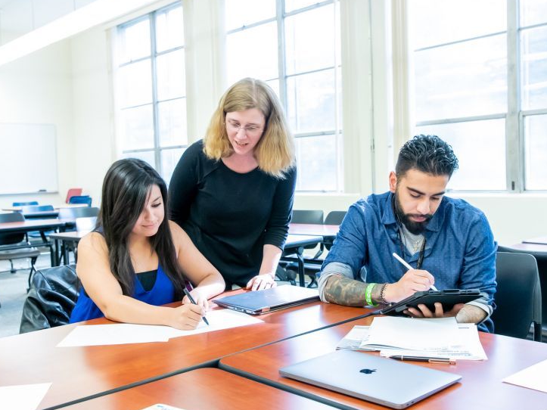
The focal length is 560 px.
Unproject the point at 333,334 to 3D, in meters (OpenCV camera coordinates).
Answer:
(0.15, 0.32, 1.39)

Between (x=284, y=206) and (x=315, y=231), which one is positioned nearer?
(x=284, y=206)

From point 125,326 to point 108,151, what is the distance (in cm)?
861

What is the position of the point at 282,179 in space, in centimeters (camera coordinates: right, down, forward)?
(4, -10, 221)

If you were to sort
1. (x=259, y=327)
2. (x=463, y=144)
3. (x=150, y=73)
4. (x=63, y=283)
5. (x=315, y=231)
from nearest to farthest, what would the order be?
(x=259, y=327)
(x=63, y=283)
(x=315, y=231)
(x=463, y=144)
(x=150, y=73)

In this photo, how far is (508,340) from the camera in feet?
4.22

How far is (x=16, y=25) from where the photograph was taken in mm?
9730

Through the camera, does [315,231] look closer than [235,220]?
No

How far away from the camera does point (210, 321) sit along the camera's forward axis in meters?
1.56

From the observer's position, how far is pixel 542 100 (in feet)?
15.5

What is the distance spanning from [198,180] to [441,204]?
91 cm

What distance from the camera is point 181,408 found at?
946mm

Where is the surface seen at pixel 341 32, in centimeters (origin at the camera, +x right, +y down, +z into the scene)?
(70, -178, 577)

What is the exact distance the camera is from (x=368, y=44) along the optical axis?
5527mm

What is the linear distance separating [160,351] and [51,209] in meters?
7.54

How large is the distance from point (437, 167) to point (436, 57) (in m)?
4.04

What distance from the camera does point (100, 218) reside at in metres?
1.84

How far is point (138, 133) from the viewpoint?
30.6 ft

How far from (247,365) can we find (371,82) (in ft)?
15.6

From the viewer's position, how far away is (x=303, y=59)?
659 centimetres

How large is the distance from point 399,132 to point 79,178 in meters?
7.01

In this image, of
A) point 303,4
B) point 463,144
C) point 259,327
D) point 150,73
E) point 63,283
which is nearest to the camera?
point 259,327

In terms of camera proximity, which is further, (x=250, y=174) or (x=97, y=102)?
(x=97, y=102)
